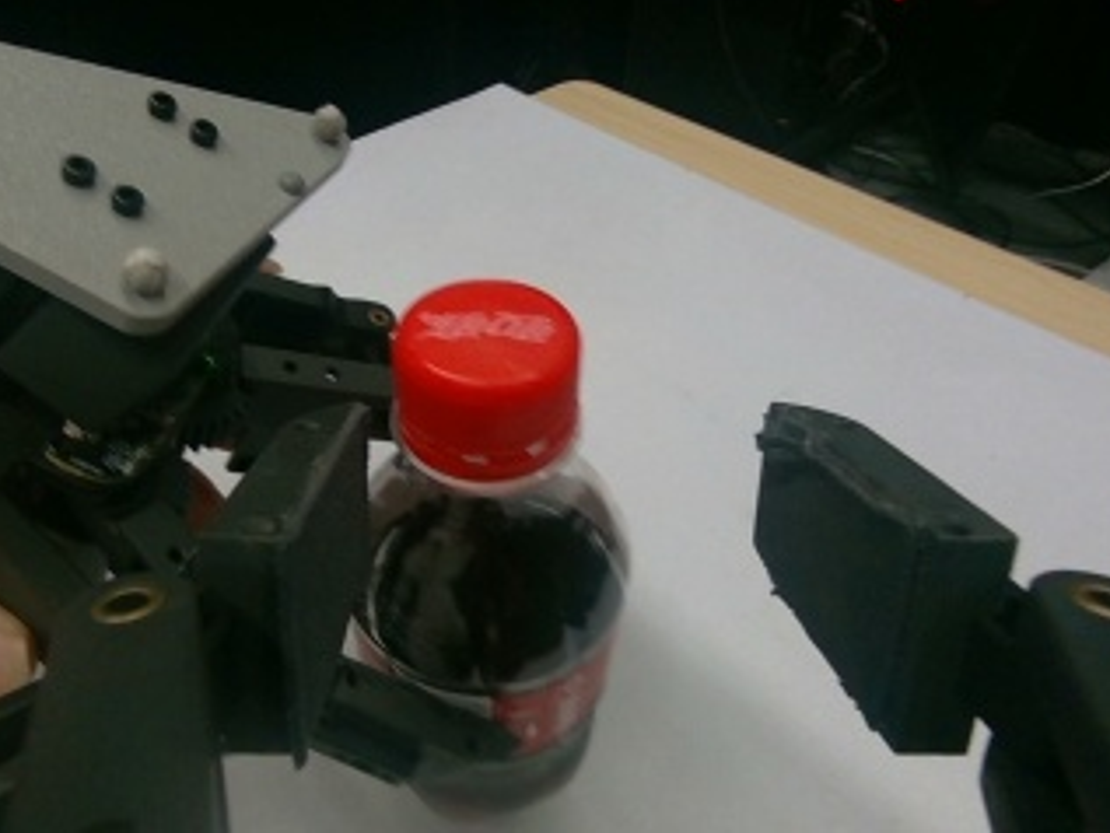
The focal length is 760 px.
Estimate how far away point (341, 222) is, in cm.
48.7
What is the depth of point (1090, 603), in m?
0.062
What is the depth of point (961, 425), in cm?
35.1
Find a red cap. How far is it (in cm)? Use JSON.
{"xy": [484, 376], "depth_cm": 11.1}
